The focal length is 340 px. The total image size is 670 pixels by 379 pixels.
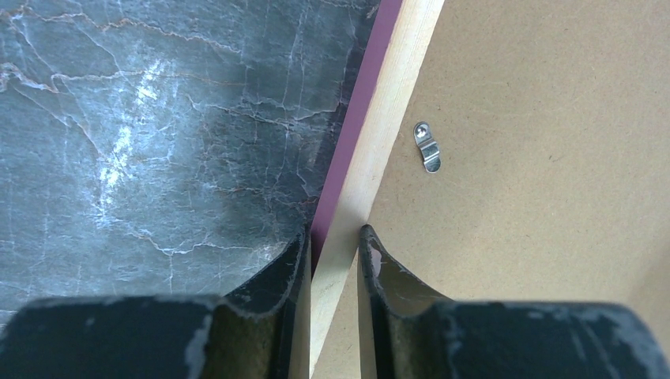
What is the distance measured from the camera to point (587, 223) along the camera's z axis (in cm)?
20.4

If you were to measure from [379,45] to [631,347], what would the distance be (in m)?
0.111

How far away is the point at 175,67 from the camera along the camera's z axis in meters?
0.115

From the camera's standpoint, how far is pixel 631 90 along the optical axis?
17.8 centimetres

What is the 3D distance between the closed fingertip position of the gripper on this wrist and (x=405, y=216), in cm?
3.7

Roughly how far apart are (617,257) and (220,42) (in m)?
0.267

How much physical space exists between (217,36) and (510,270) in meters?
0.193

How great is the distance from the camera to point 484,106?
0.511 ft

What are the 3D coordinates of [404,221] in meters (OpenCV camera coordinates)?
(0.031, 0.015, 0.165)

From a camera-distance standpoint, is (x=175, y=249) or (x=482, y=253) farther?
(x=482, y=253)

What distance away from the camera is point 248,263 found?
149 millimetres

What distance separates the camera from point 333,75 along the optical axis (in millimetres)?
133

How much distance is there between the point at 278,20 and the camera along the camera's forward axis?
4.74 inches

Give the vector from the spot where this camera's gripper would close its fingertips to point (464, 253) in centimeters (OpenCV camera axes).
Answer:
(6.9, 1.6, 3.5)

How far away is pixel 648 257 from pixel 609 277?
1.28 inches

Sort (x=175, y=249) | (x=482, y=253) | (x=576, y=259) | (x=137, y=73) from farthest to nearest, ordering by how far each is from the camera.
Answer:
(x=576, y=259) > (x=482, y=253) > (x=175, y=249) > (x=137, y=73)

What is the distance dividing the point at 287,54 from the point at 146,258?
0.097 metres

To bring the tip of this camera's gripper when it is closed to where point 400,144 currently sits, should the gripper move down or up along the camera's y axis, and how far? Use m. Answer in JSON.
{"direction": "up", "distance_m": 0.039}

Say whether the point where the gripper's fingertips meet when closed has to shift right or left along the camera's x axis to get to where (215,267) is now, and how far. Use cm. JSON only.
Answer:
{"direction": "left", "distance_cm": 5.1}

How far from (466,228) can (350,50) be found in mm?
107

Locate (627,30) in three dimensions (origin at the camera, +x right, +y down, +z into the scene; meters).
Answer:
(0.140, -0.078, 0.165)

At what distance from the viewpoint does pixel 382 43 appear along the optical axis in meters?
0.118

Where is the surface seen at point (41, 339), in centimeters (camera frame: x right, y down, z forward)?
(-2.8, 1.4, 3.2)

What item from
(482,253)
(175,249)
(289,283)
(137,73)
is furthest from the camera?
(482,253)

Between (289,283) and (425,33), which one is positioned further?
(425,33)

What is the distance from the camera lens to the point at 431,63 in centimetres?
14.0

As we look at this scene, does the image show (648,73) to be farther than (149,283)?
Yes
